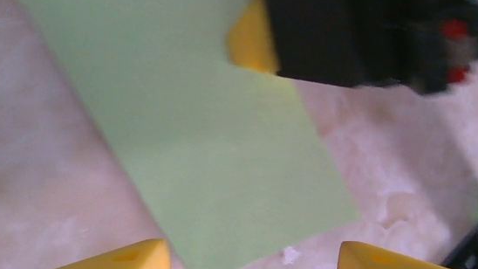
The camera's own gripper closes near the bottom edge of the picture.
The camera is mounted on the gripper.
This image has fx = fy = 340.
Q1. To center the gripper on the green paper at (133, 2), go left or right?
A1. Left

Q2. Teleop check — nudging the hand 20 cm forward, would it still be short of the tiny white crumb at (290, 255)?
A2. No

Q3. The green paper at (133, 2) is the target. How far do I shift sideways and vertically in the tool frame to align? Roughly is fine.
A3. 7 cm to the left / 5 cm up

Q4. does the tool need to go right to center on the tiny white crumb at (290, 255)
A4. Yes

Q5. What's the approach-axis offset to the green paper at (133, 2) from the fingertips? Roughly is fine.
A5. Roughly 13 cm

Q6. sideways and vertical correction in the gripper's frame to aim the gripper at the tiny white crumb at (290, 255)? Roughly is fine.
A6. 2 cm to the right / 10 cm down

